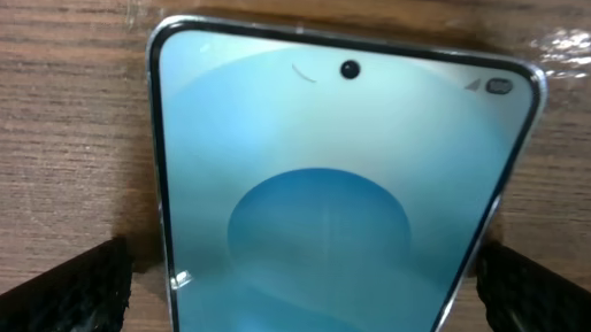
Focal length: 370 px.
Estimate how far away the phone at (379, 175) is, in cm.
8.1
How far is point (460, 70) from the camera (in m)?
0.07
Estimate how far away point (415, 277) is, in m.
0.09
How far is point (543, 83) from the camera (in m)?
0.07
